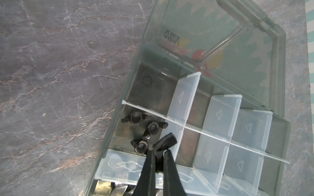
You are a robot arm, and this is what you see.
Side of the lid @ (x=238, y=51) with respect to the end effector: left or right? Right.
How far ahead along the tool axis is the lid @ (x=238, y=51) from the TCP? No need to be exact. 17 cm.
